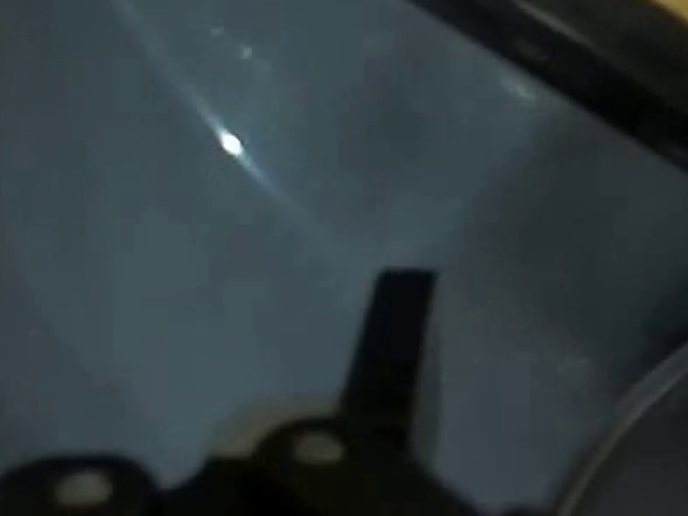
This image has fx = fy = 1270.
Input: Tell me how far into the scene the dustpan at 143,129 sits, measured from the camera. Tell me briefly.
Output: Looks like 20.2 centimetres.
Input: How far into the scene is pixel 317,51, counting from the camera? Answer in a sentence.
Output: It's about 18.2 centimetres away.
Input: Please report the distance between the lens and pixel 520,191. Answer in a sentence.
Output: It's roughly 18.8 centimetres from the lens.
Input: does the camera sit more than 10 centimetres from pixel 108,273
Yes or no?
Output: Yes
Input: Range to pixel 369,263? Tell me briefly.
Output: Estimated at 20.8 centimetres.
